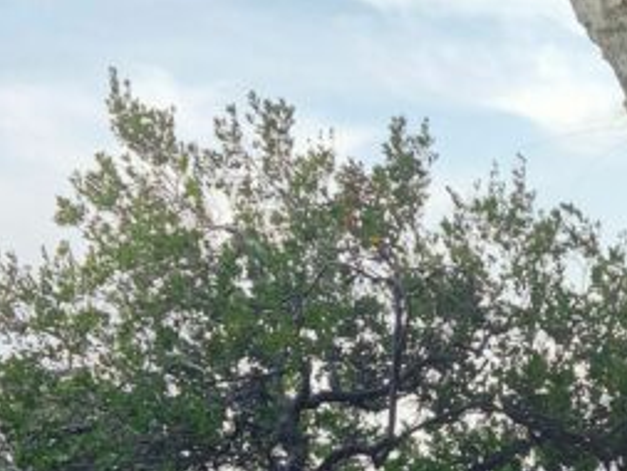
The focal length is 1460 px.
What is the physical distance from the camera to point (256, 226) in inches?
658

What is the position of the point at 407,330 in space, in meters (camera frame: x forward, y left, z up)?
(15.58, -1.01, -1.02)

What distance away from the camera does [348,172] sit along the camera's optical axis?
54.1 ft

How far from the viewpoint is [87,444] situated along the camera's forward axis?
13.9m

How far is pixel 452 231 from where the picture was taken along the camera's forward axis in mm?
16033

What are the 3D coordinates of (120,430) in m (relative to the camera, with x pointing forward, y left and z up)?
(14.08, 1.84, -1.87)

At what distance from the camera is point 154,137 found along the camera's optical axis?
1752 centimetres

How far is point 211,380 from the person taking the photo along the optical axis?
14.7 meters

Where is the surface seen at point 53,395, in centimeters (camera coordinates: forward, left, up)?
(1458, 255, -159)

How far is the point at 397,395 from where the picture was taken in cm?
1529

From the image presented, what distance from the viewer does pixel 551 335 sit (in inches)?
616

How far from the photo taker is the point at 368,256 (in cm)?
1588
